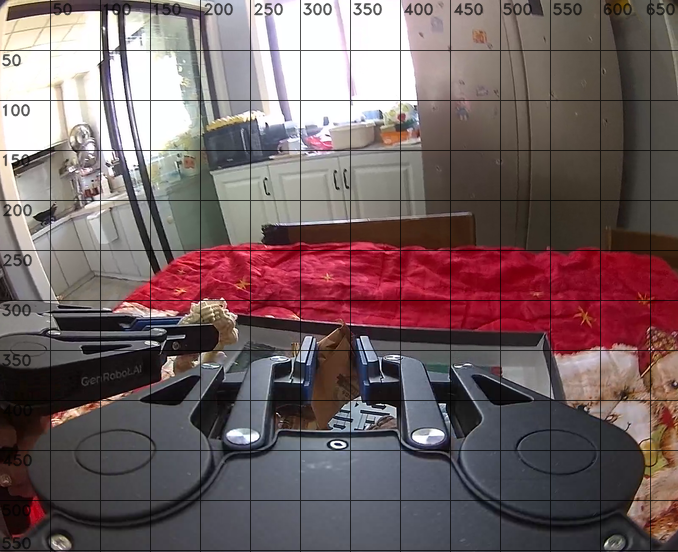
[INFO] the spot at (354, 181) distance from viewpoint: 1683 mm
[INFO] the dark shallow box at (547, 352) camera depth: 217 mm
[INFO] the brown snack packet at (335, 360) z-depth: 134 mm
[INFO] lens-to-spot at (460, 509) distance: 36 mm
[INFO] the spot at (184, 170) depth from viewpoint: 1910 mm
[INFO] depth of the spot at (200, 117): 1954 mm
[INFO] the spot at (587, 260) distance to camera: 368 mm
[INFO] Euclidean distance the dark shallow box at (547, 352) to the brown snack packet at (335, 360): 199 mm
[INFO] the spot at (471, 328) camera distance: 313 mm
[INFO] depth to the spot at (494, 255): 426 mm
